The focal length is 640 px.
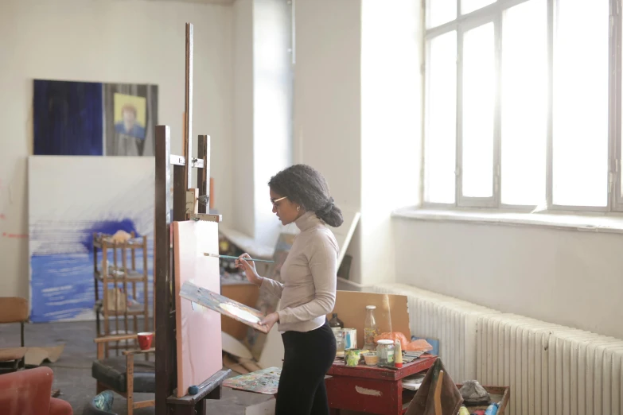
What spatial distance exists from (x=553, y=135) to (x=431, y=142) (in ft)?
4.71

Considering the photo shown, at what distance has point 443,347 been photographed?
4.17 metres

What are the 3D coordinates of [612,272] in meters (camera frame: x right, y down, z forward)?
(1.54, 0.33, 3.25)

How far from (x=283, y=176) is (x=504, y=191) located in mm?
2158

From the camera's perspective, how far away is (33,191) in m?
7.52

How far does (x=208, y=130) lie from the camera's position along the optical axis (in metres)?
8.22

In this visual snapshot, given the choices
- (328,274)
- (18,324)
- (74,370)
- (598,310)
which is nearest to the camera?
(328,274)

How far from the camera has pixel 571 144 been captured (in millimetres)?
3844

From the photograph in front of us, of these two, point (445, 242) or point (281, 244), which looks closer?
point (445, 242)

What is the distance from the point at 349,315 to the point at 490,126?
167cm

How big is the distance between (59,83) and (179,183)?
5.40m

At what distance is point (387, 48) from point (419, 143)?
828 mm

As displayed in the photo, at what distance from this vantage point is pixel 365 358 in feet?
11.9

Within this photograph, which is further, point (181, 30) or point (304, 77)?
point (181, 30)

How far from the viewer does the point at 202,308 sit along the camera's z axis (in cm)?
305

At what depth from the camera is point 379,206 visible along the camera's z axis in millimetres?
5258

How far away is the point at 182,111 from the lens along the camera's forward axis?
8.05 meters

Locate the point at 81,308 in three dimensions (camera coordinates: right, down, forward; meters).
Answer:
(-2.75, 1.20, 7.61)

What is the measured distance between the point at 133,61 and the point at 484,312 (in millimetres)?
5701

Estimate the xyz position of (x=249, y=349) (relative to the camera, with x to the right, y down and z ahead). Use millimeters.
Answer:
(-566, 1295, 5809)

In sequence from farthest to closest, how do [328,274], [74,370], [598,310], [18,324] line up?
[18,324]
[74,370]
[598,310]
[328,274]

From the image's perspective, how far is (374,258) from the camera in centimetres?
528
